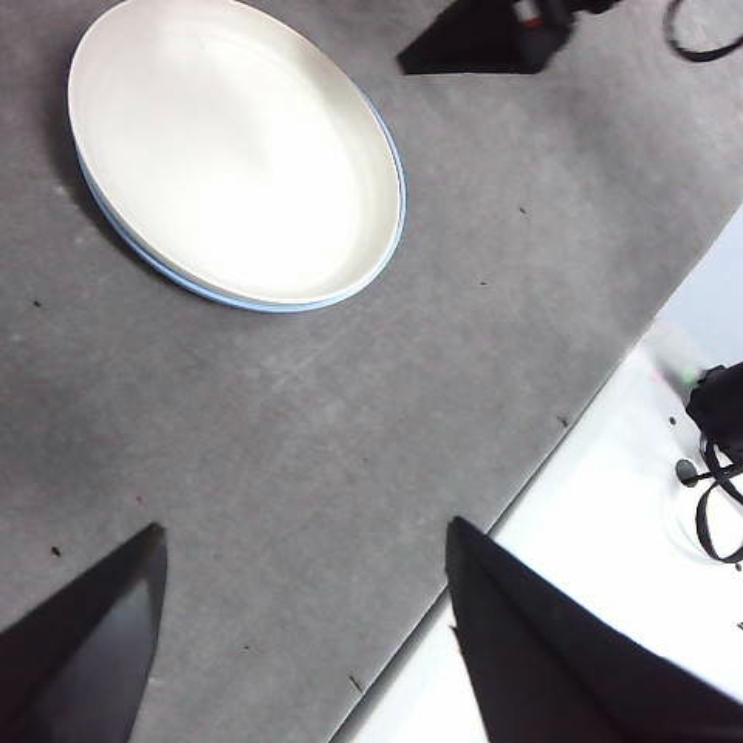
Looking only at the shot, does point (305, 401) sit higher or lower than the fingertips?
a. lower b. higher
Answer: b
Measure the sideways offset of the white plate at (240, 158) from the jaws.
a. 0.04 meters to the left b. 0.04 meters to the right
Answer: a
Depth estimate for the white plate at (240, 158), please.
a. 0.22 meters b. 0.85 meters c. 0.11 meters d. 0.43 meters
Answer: d
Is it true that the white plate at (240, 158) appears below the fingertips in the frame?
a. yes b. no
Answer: b
